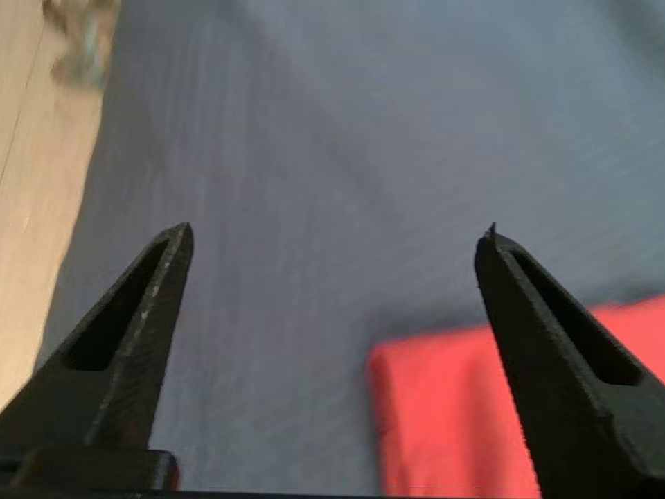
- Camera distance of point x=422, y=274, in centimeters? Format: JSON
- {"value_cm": 18.8}
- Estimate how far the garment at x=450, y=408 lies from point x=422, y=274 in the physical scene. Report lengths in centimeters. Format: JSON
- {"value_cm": 5.2}
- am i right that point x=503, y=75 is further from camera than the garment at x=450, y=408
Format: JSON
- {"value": true}
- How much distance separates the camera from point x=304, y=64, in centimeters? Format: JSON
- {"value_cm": 18.8}
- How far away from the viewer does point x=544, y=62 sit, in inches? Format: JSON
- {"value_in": 8.8}
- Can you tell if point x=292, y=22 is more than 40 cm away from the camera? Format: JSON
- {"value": false}
